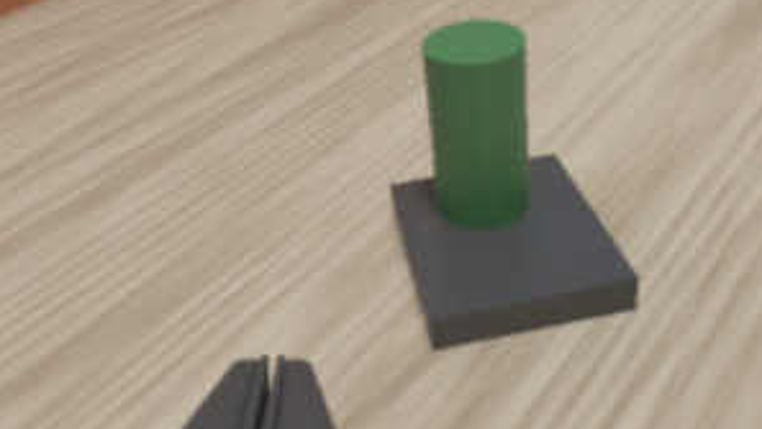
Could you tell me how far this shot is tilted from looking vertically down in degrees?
53
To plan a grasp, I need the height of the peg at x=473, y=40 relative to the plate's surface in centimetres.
5.7
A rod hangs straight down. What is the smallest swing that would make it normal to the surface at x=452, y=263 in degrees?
0
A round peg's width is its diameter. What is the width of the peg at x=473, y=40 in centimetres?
3.0
